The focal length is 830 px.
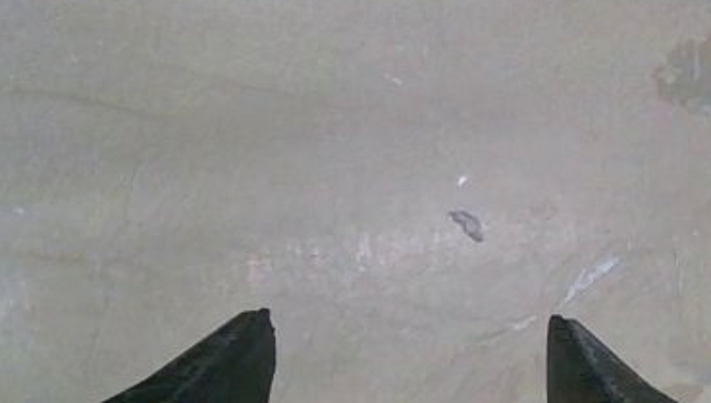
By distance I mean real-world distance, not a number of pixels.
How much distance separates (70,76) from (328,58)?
6.8 centimetres

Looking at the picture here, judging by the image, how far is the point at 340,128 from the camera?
0.24 metres

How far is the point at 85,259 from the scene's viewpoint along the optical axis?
0.782 feet

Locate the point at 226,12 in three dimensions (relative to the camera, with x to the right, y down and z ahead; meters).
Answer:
(-0.034, -0.051, 0.230)

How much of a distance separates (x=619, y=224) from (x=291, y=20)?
0.13 m

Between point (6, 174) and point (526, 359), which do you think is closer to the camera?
point (6, 174)

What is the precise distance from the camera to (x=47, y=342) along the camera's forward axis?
9.52 inches

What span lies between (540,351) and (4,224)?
0.17 meters

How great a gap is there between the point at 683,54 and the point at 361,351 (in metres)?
0.14

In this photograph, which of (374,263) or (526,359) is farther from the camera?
(526,359)

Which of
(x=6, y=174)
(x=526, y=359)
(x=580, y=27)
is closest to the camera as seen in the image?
(x=6, y=174)

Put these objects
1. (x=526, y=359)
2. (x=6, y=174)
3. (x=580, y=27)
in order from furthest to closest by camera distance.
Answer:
(x=526, y=359)
(x=580, y=27)
(x=6, y=174)

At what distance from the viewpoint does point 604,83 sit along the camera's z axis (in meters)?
0.26

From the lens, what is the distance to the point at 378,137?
248 mm

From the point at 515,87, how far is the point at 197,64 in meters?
0.10

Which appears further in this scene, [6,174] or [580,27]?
[580,27]

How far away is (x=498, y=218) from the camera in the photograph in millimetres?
264

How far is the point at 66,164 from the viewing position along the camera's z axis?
231 mm

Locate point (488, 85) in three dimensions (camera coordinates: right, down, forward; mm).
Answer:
(41, -36, 252)

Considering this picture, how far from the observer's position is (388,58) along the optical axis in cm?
24.3

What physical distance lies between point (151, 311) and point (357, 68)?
92 millimetres

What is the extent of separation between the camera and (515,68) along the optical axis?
0.25 m

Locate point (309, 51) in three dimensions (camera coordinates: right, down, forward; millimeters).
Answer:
(-12, -43, 237)
